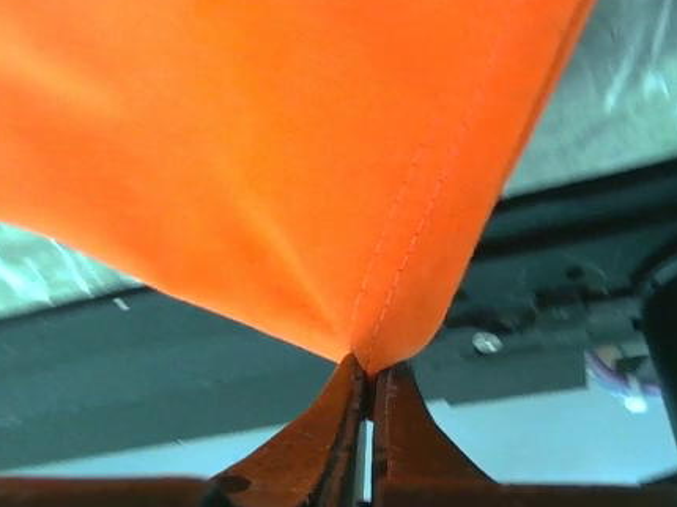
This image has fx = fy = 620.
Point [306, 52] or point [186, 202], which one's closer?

point [306, 52]

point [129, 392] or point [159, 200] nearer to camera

point [159, 200]

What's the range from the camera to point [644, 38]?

~15.0 cm

